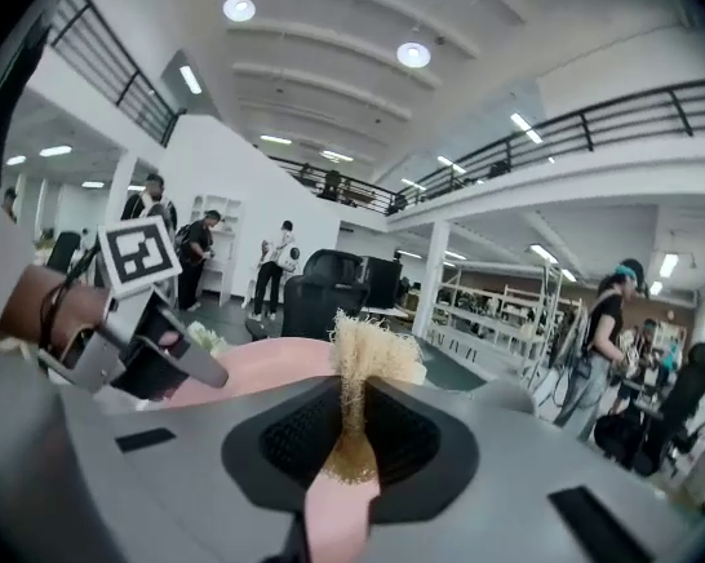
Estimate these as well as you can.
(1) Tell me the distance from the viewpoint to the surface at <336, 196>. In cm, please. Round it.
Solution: around 532 cm
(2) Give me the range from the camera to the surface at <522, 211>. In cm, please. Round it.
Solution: around 209 cm
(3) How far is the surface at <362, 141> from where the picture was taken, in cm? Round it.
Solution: around 601 cm
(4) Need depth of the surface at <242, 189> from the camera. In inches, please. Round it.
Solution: around 123 in
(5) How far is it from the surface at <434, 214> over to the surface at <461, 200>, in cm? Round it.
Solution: around 77 cm
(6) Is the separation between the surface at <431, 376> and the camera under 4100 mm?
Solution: yep
